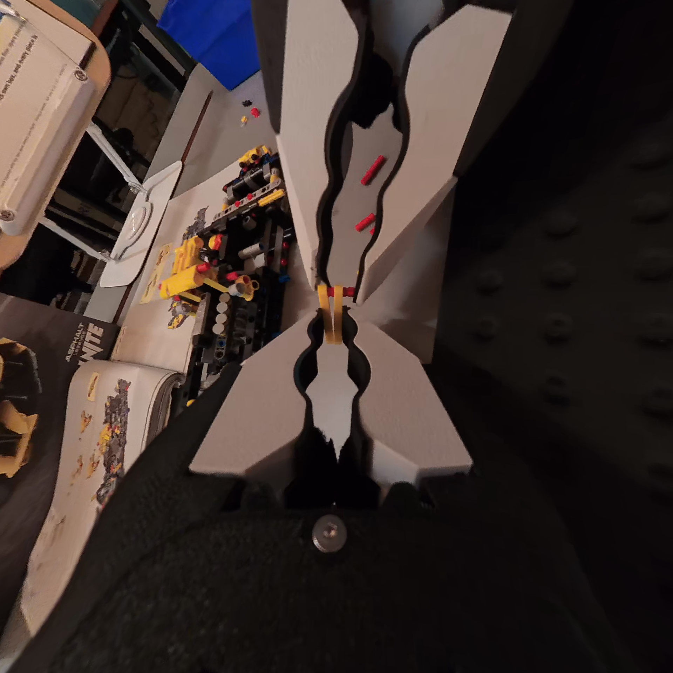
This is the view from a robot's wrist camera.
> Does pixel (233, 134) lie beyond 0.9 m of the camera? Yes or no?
no
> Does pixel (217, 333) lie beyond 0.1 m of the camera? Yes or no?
yes
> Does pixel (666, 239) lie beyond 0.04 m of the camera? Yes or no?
yes
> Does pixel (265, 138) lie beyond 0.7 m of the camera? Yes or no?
no
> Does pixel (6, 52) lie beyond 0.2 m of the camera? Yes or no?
yes
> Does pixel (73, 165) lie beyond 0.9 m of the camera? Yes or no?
yes
